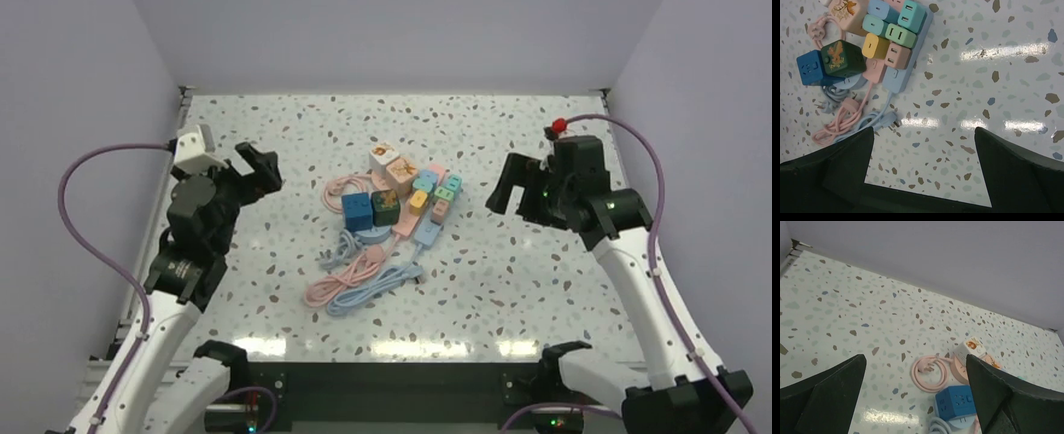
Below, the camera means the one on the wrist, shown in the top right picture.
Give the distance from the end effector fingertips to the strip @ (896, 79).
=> Approximately 9.0 in.
